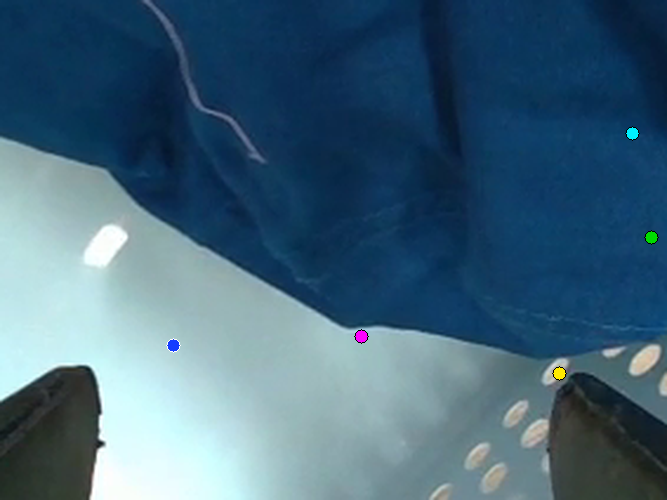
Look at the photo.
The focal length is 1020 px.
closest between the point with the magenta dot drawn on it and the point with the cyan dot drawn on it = the point with the cyan dot drawn on it
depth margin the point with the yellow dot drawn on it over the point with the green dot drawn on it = 0.097 metres
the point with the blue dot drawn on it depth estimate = 0.274 metres
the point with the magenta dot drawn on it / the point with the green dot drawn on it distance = 0.122 metres
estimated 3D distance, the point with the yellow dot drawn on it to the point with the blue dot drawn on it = 0.102 metres
